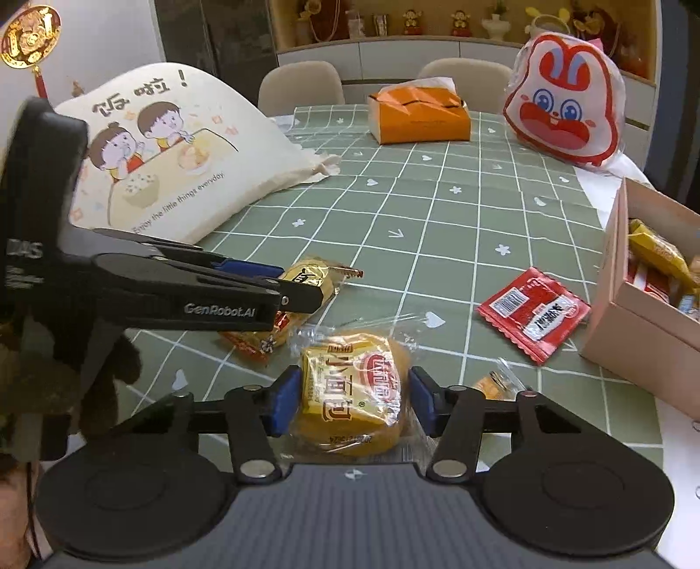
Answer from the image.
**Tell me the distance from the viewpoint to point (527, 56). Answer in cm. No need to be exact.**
35 centimetres from the camera.

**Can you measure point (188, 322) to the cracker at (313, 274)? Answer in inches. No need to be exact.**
4 inches

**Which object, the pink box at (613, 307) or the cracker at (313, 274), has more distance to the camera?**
The cracker is farther.

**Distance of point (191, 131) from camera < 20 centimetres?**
No.

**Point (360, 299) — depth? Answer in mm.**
234 millimetres from the camera.

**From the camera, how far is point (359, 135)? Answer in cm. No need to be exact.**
I'd estimate 51 centimetres.

